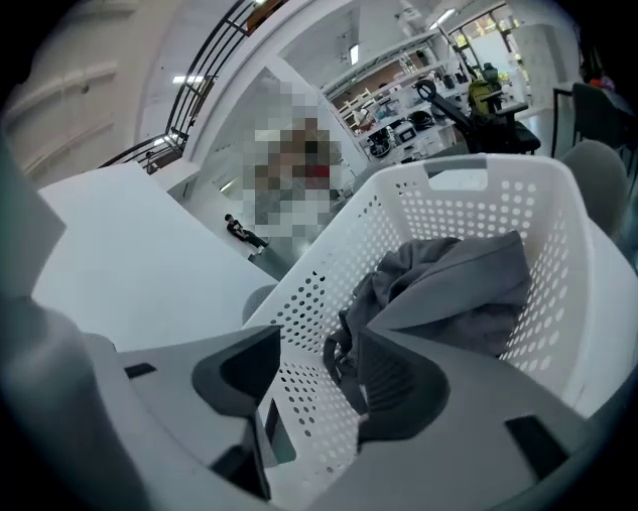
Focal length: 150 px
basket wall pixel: 329,290
